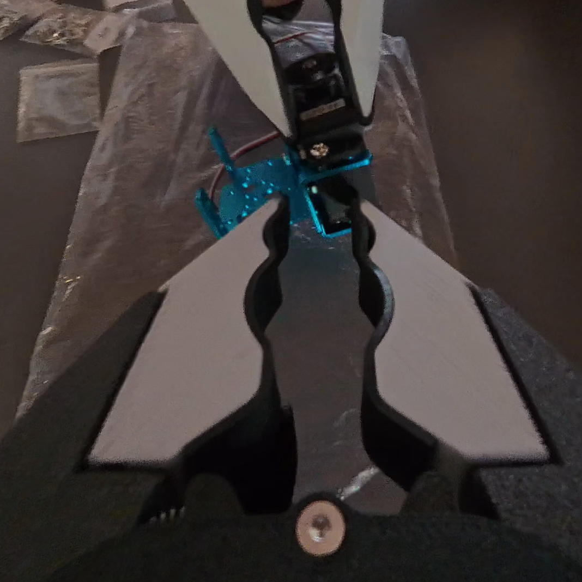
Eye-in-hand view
(1) Give me the depth of the point at (435, 431).
Solution: 3 inches from the camera.
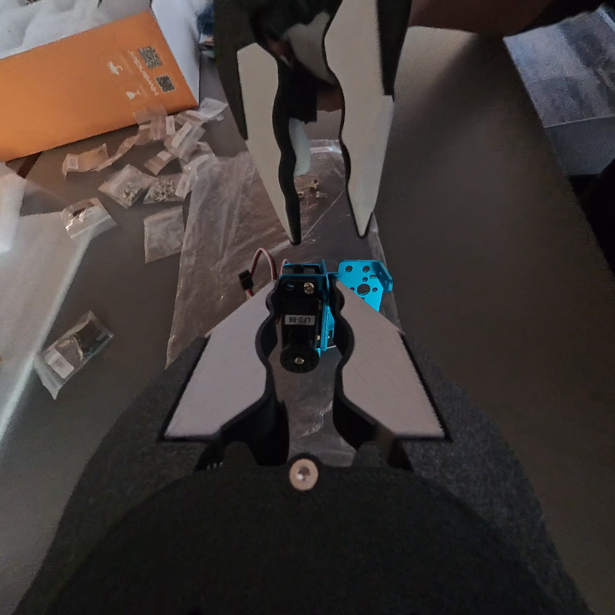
(2) Give me the depth of the point at (530, 179).
Solution: 8 inches from the camera.
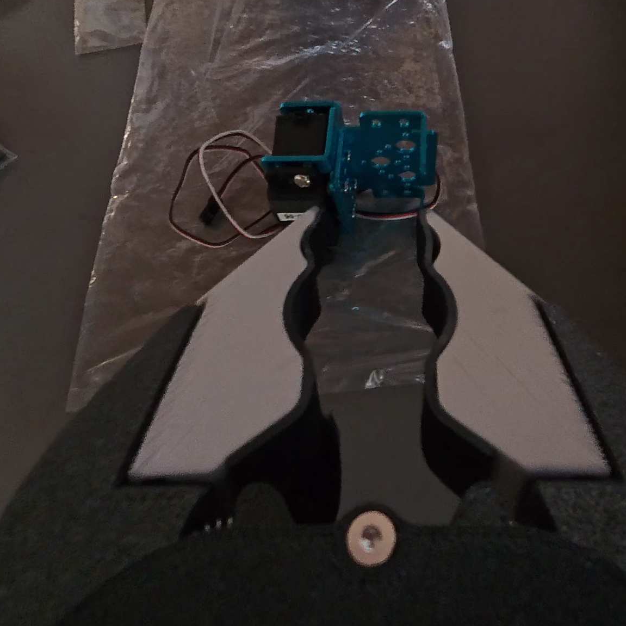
(3) Give me the depth of the point at (206, 562).
Solution: 2 inches from the camera.
